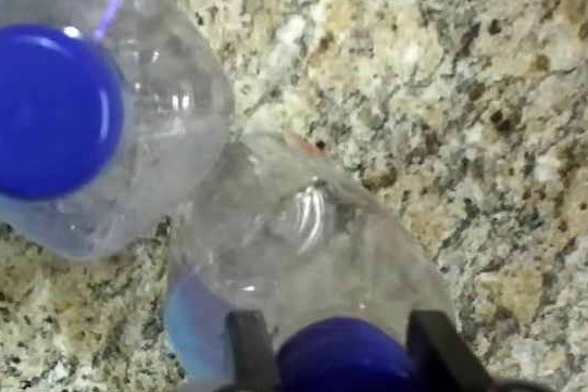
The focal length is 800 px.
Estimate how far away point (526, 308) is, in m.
0.327
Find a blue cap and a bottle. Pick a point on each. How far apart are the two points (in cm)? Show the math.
Blue cap: pixel (33, 97), depth: about 13.3 cm
Bottle: pixel (76, 91), depth: about 13.3 cm
Gap across the image: about 0.7 cm
Depth gap = 13.3 - 13.3 = 0.0 cm
Straight-line distance = sqrt(gap across the image^2 + depth gap^2) = sqrt(0.7^2 + 0.0^2) = 0.7 cm
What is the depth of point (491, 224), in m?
0.318
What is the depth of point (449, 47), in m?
0.301
